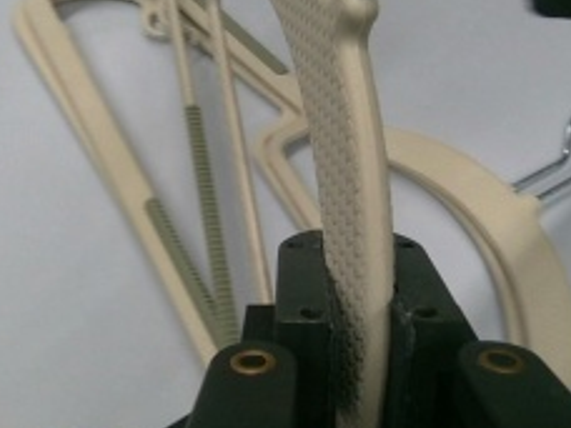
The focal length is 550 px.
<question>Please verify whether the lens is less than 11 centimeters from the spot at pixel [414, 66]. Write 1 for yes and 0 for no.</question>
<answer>0</answer>
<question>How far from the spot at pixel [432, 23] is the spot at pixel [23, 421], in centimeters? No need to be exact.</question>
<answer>My estimate is 23 centimeters.</answer>
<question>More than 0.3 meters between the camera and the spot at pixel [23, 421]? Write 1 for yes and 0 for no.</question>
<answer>0</answer>
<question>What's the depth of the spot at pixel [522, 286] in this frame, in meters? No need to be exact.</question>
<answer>It's 0.19 meters away.</answer>
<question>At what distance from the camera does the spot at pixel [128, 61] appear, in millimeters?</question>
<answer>Maybe 254 millimeters.</answer>
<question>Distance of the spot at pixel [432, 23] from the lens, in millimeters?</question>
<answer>The camera is 249 millimeters from the spot at pixel [432, 23].</answer>
